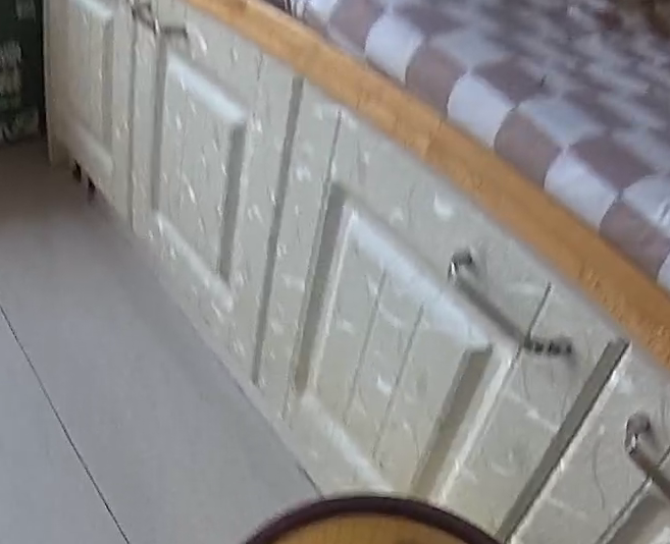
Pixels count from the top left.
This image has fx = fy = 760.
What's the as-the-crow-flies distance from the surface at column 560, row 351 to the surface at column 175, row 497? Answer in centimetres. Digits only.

51.6

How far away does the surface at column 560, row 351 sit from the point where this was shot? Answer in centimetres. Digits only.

46.1

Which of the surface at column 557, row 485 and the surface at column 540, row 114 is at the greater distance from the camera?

surface at column 557, row 485

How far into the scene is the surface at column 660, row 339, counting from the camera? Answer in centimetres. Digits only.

37.0

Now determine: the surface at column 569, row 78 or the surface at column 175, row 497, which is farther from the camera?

surface at column 175, row 497

